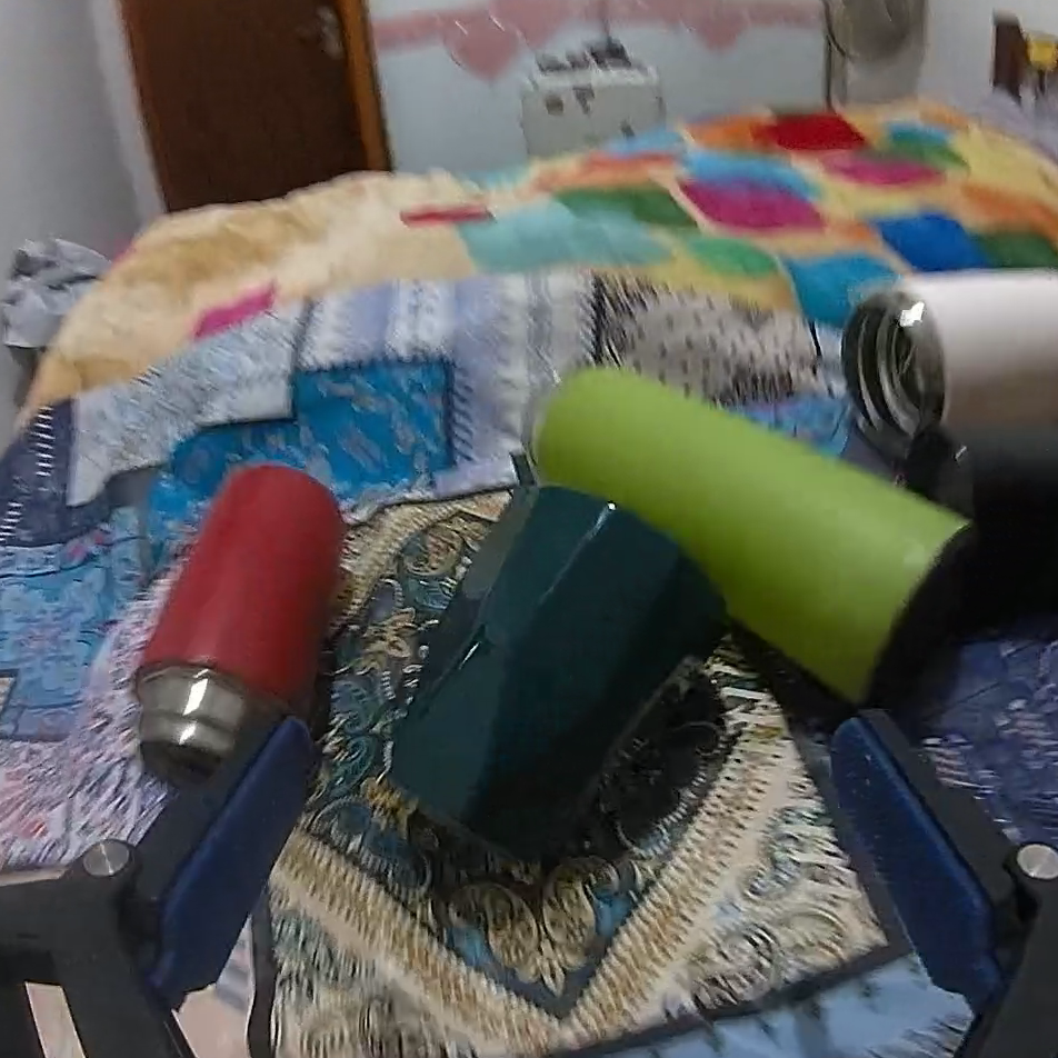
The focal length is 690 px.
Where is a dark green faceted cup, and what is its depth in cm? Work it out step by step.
Location: (561, 658)
Opposite edges: (445, 824), (645, 524)
Size in the image = √((645 - 445)² + (824 - 524)²) = 361 px
Physical size ≈ 8.8 cm
Depth = focal length · physical size / size in the image = 690 · 8.8 / 361 = 16.8 cm
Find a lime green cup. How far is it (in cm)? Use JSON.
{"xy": [750, 530], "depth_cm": 20.1}
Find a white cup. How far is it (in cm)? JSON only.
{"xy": [984, 358], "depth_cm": 25.0}
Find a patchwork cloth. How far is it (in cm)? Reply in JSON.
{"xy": [395, 936], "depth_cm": 15.4}
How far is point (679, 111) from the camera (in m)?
1.840
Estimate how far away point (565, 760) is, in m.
0.156
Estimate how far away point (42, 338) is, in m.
1.199
